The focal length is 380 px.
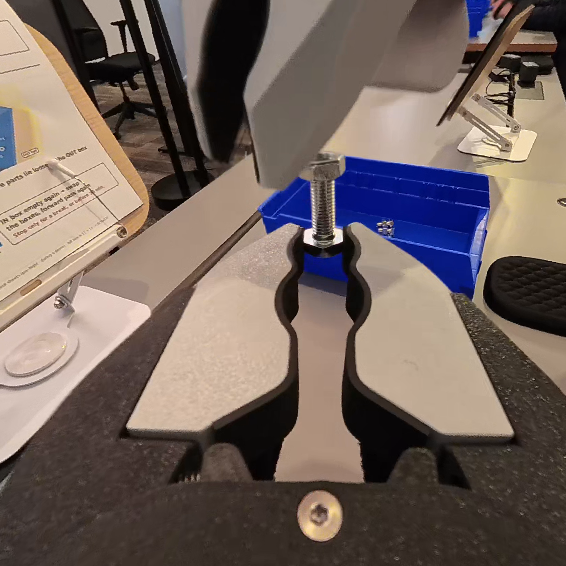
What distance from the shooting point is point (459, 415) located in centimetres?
6.5

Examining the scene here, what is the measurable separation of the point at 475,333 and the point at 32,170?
0.427 meters

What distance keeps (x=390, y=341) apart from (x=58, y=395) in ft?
1.520

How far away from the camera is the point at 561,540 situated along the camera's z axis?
0.164 feet

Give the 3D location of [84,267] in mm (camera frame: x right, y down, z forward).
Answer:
(-190, -18, 397)

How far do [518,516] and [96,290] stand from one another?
0.604 meters

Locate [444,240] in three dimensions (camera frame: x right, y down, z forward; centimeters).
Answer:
(26.7, -7.0, 57.7)

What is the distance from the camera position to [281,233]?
4.67 inches

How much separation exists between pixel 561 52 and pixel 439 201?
1758 millimetres

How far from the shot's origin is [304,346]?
1.502ft

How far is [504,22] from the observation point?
0.627 meters

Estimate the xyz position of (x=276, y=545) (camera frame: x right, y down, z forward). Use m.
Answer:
(0.000, 0.032, 0.050)

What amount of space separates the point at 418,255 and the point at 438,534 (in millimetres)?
409

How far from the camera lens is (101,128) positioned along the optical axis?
0.439 m

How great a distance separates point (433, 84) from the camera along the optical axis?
9.3cm

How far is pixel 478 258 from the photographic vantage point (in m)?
0.465

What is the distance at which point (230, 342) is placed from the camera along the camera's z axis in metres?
0.083
